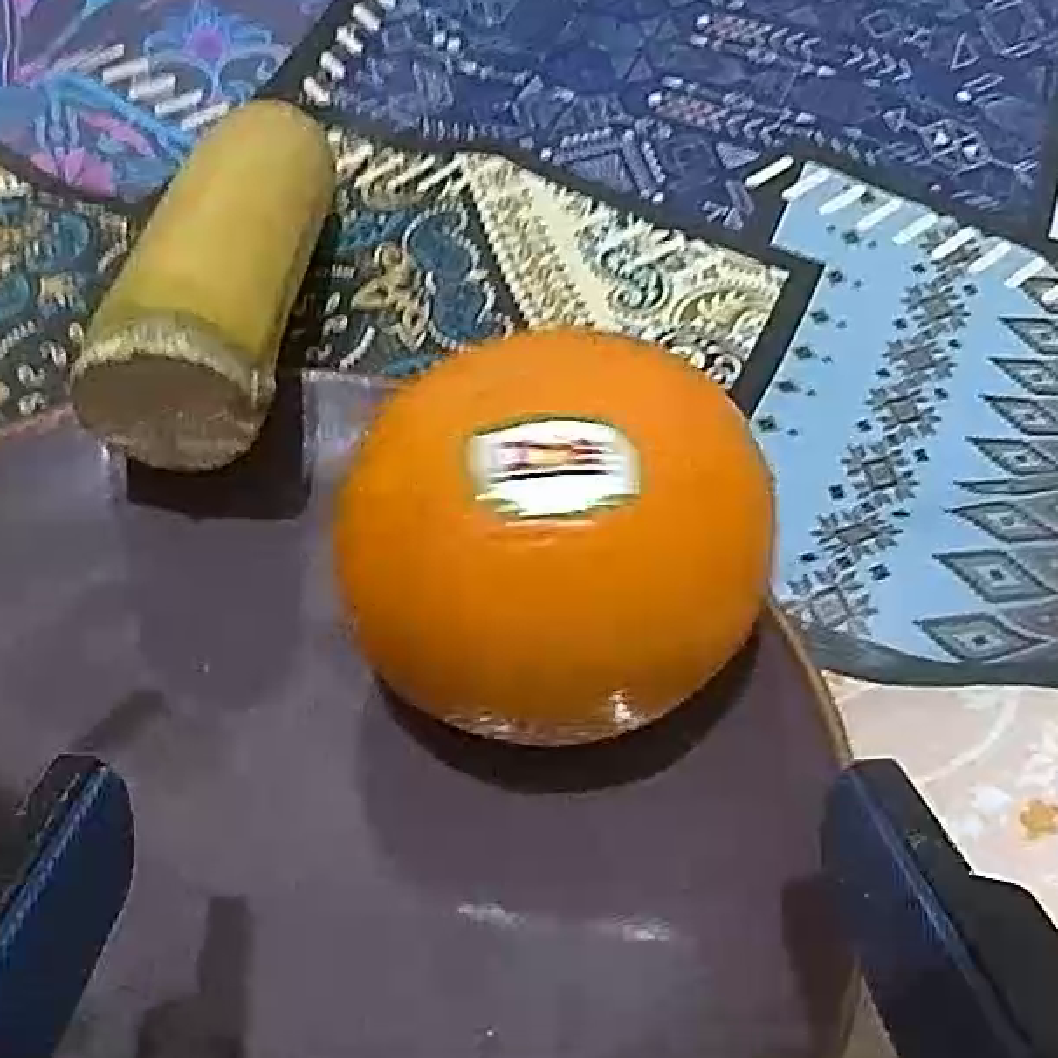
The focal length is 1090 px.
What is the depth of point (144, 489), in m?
0.199
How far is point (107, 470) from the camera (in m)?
0.201
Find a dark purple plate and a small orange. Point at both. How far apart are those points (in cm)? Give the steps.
Dark purple plate: at (447, 1039), depth: about 13.9 cm
Small orange: at (554, 519), depth: about 13.6 cm
Gap across the image: about 7.5 cm
Depth gap = 13.9 - 13.6 = 0.3 cm
Distance = sqrt(gap across the image^2 + depth gap^2) = sqrt(7.5^2 + 0.3^2) = 7.5 cm
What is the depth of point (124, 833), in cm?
11.0
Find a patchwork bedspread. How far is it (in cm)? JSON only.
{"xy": [786, 21], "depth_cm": 28.2}
